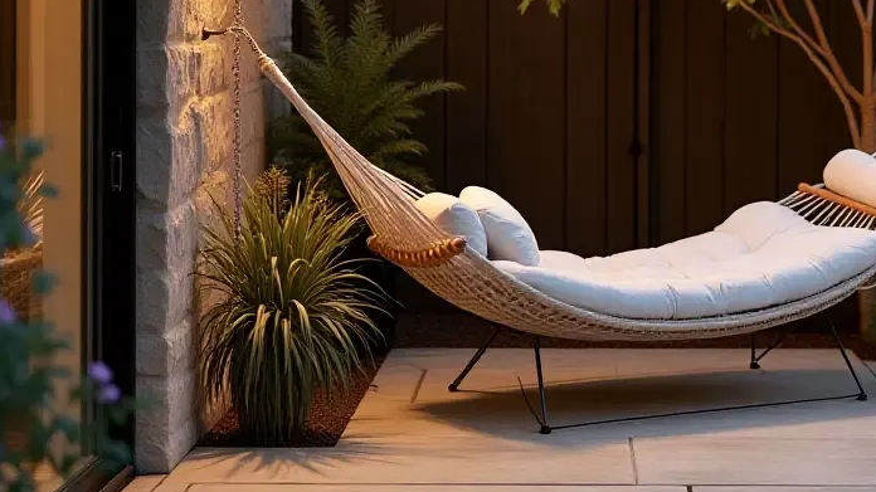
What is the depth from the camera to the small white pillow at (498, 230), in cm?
553.5
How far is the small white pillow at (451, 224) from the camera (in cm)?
537.1
